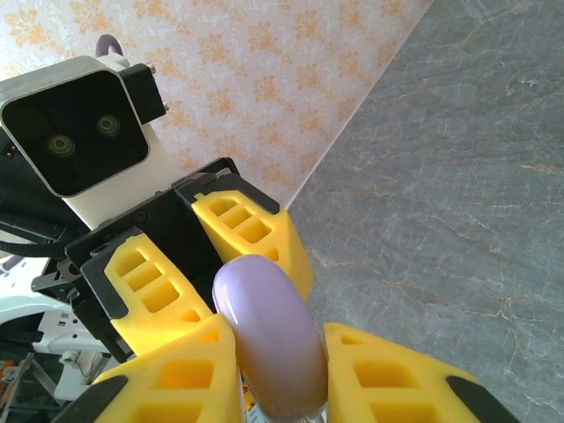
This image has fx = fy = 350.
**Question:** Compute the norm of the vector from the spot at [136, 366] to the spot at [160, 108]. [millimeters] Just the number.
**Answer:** 119

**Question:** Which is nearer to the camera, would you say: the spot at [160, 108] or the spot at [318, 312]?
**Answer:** spot at [160, 108]

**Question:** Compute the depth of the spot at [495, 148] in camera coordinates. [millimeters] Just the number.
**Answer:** 420

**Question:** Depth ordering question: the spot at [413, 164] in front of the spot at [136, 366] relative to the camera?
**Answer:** no

